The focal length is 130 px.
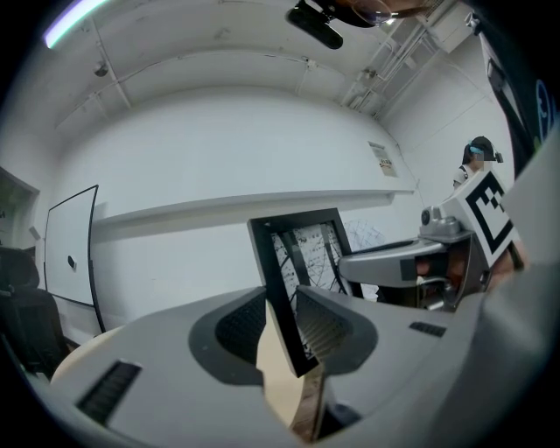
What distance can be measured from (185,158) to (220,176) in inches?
14.71

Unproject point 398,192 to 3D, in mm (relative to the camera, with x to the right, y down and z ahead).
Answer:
(1801, -481, 1595)

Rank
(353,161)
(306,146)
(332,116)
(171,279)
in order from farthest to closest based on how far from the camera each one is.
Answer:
(332,116) > (353,161) > (306,146) > (171,279)

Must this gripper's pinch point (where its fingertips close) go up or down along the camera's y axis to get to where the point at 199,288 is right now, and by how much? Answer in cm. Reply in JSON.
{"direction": "down", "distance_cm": 43.8}

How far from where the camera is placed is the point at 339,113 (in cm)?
164.7

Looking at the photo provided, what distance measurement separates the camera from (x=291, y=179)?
3.508ft

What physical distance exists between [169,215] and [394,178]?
277.5 centimetres

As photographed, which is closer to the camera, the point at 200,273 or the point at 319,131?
the point at 200,273

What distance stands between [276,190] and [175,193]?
0.77 metres

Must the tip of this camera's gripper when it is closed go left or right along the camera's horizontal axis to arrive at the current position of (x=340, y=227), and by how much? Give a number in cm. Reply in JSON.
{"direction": "right", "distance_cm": 6.1}

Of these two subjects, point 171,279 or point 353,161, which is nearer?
point 171,279

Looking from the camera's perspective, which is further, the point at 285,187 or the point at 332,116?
the point at 332,116

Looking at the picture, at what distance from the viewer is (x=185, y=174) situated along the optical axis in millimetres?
853

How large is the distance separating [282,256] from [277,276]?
0.060 feet

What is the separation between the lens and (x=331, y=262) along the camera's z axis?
132mm

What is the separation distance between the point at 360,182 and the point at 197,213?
165.5 cm

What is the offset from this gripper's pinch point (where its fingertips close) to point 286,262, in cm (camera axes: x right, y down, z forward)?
(-0.3, -1.7, 0.8)

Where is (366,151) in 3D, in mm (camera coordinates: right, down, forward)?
(1197, -1005, 1526)

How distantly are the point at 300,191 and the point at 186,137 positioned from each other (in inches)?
45.00

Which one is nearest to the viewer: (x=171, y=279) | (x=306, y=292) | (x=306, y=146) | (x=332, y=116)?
(x=306, y=292)

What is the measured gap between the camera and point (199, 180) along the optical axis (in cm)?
87.3

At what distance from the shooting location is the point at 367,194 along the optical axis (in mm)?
1459

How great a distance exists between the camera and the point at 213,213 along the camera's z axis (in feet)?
3.27

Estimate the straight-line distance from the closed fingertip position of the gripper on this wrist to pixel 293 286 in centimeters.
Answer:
0.8

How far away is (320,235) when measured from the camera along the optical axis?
0.441ft

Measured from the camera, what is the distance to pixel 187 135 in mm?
928

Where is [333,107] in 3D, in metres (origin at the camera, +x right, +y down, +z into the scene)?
(0.873, -1.914, 1.664)
